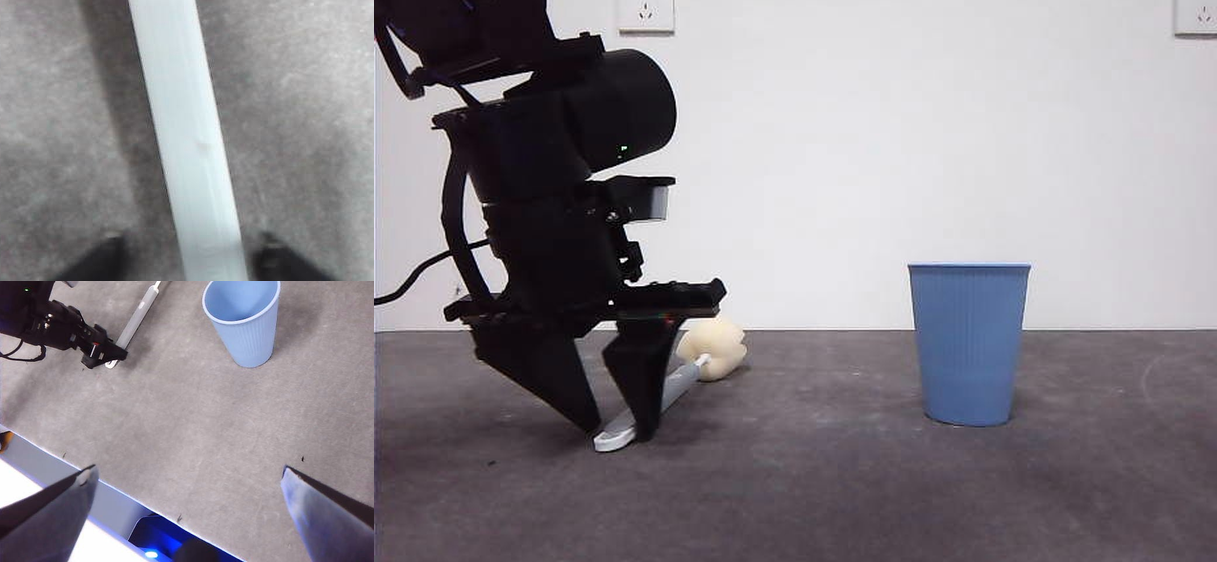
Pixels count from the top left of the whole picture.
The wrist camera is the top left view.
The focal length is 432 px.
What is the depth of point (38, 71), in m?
0.139
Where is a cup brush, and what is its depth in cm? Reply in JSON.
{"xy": [184, 138], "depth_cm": 12.2}
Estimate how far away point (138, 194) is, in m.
0.138
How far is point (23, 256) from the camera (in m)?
0.134
